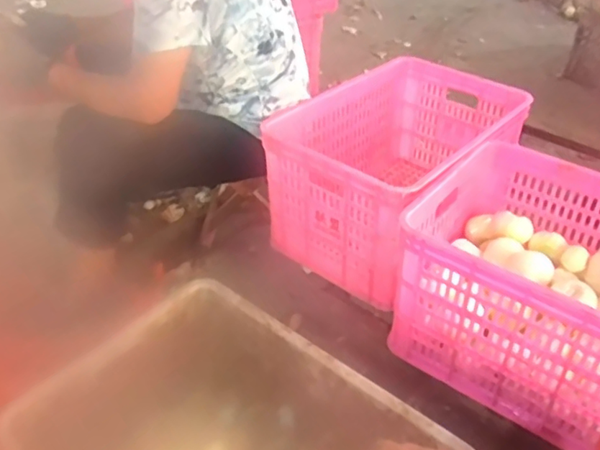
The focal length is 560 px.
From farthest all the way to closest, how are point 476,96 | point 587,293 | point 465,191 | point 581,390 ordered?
point 476,96, point 465,191, point 587,293, point 581,390

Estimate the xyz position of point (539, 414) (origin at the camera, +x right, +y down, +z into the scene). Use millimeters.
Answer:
(369, 292, 844)

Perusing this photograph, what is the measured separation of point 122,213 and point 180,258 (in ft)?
0.86

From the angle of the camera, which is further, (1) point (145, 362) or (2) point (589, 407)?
(1) point (145, 362)

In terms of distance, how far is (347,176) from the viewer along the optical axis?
95.7 centimetres

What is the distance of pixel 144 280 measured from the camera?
43.45 inches

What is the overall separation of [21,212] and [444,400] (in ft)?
3.06

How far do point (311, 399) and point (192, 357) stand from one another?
20.9 cm

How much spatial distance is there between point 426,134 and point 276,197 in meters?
0.46

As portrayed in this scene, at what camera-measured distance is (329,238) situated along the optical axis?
107.3 centimetres

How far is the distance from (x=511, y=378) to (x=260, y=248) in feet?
2.10

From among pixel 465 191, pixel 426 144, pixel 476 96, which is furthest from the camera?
pixel 426 144

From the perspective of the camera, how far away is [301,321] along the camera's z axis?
1.16 m

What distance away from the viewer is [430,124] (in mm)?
1346

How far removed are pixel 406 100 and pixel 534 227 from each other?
1.620ft

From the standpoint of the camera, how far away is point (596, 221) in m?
0.95

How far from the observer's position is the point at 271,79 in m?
1.08

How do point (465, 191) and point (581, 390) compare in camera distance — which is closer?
point (581, 390)

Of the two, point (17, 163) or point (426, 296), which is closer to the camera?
point (426, 296)

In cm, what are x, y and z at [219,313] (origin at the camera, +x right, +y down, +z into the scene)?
(-12.7, 14.3, 92.7)

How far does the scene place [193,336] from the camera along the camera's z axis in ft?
3.05

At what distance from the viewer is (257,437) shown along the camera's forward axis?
92.8 centimetres

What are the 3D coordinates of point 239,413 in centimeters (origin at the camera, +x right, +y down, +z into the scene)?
(-9.5, 30.5, 93.3)
